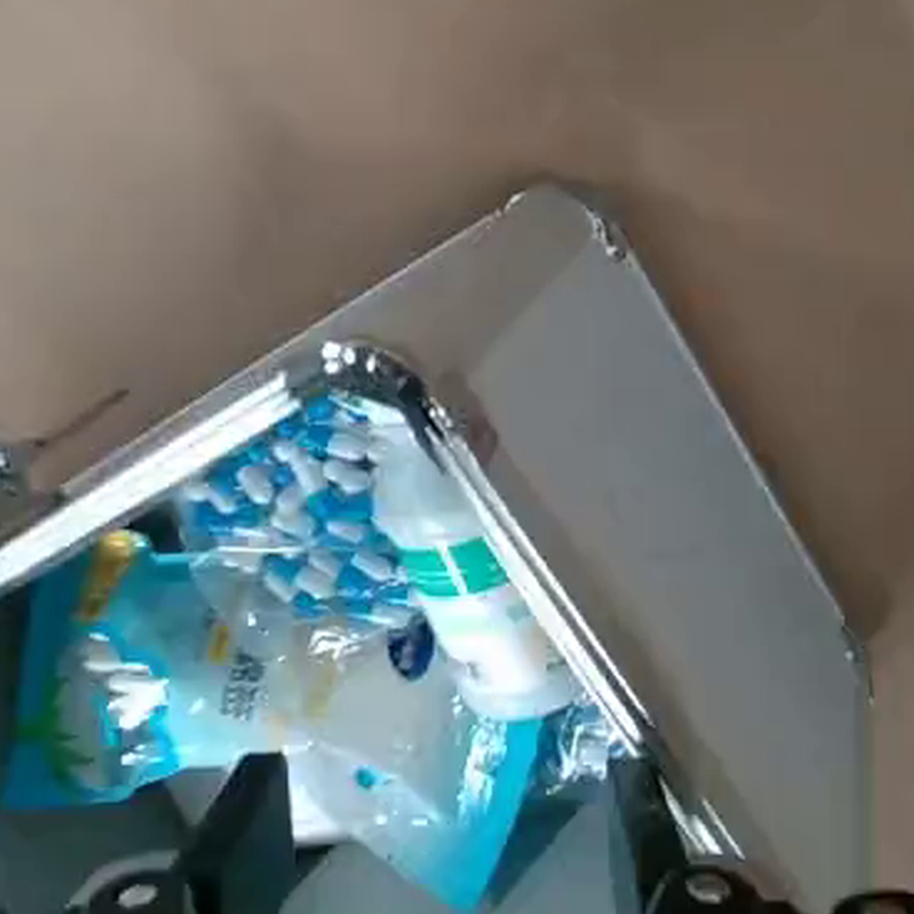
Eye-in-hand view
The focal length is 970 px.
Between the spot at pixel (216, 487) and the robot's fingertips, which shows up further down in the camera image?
The robot's fingertips
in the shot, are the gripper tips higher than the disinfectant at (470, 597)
No
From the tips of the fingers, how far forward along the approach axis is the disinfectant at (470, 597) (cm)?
Around 7.4 cm
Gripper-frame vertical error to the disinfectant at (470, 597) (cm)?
1.2 cm up
